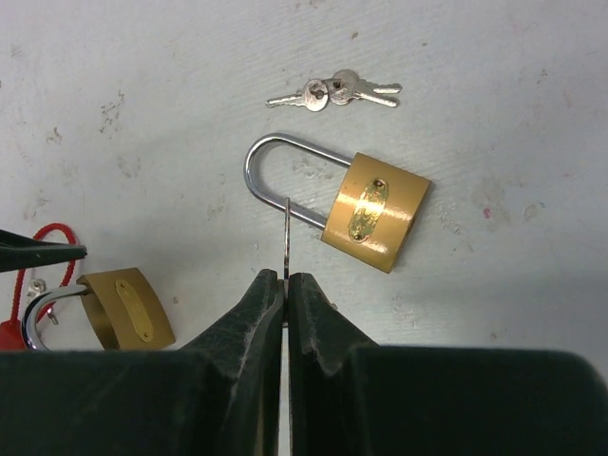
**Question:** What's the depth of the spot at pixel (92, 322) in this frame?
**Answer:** Around 0.273 metres.

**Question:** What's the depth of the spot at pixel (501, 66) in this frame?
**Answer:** Around 0.220 metres.

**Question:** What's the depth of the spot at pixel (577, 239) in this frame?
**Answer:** Around 0.209 metres.

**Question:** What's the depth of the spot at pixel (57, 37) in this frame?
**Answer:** Around 0.349 metres.

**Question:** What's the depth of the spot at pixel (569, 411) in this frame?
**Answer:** Around 0.031 metres.

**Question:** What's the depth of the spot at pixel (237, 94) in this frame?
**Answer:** Around 0.282 metres.

